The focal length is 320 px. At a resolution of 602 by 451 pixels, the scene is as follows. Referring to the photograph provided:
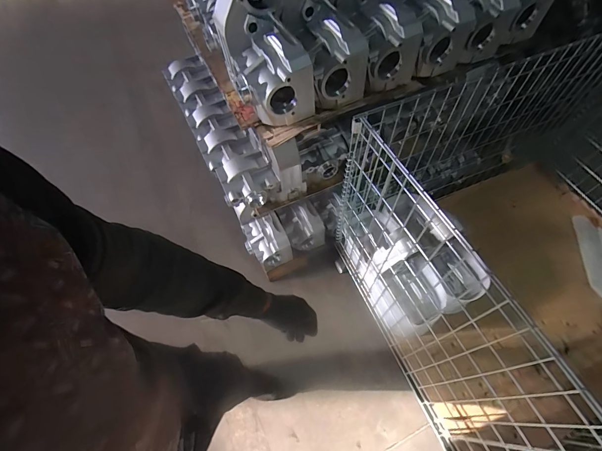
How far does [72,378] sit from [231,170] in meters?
0.922

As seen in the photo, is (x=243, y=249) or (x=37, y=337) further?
(x=243, y=249)

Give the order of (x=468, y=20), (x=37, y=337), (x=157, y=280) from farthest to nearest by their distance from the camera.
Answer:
(x=468, y=20)
(x=157, y=280)
(x=37, y=337)

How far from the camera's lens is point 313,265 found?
1.449m

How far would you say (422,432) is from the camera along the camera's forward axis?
1154 mm

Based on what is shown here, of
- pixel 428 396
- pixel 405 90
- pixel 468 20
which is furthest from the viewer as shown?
pixel 428 396

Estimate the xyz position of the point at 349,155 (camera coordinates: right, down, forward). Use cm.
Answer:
(14.5, -20.9, 94.5)

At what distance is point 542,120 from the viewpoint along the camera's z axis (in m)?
1.244

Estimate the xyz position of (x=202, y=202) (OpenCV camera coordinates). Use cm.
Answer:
(-57.2, -13.4, 184.7)

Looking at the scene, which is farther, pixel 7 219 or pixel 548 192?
pixel 548 192

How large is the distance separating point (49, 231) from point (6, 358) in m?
0.078

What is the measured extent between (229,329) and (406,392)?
0.755 meters

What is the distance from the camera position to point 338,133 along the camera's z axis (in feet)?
3.714

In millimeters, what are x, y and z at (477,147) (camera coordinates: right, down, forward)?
(695, -308, 1246)

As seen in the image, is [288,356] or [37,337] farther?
[288,356]

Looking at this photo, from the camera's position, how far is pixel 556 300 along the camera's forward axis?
4.165ft

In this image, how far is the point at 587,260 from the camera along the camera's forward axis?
52.64 inches

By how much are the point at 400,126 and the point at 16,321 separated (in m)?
1.190

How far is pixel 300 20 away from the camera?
2.758 ft

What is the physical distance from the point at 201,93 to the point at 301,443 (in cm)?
141.2

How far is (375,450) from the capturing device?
1141 millimetres

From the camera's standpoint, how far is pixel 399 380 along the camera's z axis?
1.226 meters

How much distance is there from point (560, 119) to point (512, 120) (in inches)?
13.04
